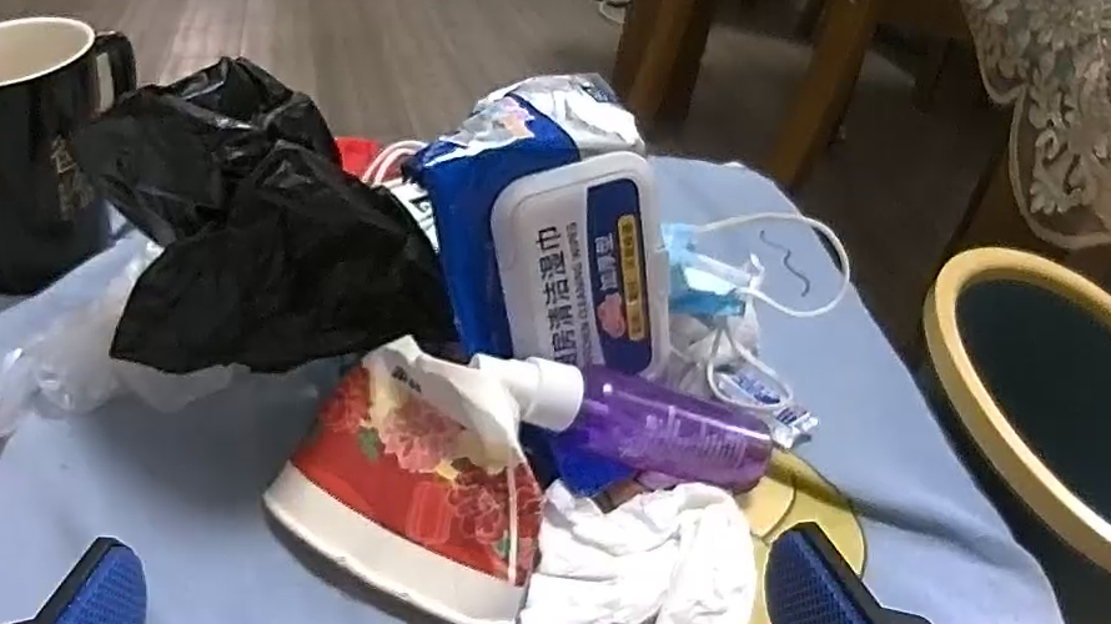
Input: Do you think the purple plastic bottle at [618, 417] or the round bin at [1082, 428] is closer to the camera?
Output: It's the purple plastic bottle.
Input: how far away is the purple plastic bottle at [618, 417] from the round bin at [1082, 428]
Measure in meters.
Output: Somewhere around 0.430 m.
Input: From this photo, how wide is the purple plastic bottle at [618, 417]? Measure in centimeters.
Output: 2.9 cm, roughly.
